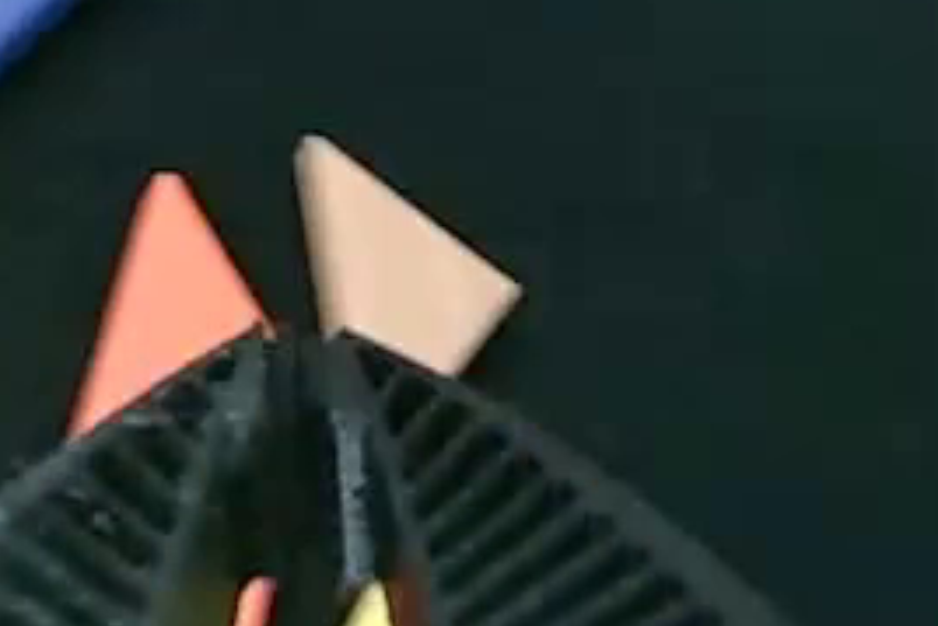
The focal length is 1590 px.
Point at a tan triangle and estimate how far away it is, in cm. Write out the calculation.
Position in the image: (400, 260)
Edges: (302, 215), (477, 349)
Apparent size = √((477 − 302)² + (349 − 215)²) = 220 px
Real size ≈ 2.9 cm
Distance = focal length × real size ÷ apparent size = 1590 × 2.9 ÷ 220 = 21.0 cm
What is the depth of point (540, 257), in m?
0.218
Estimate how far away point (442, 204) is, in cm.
21.7
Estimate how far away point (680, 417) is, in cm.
21.2
